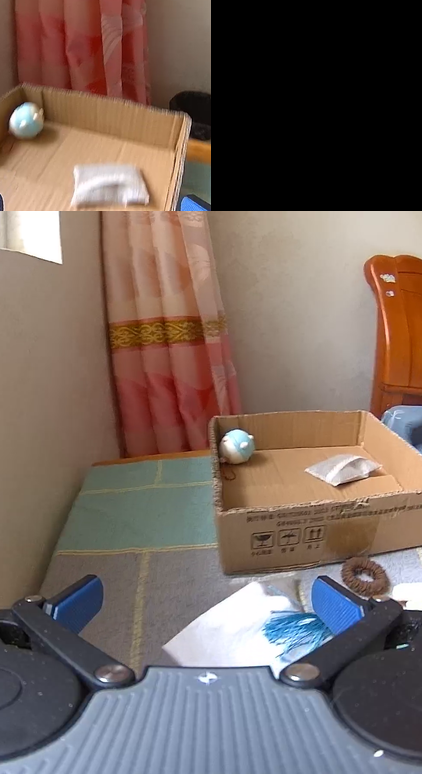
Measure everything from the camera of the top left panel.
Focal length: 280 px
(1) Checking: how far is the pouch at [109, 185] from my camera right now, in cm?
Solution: About 30.9 cm
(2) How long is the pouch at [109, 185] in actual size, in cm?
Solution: About 8.4 cm
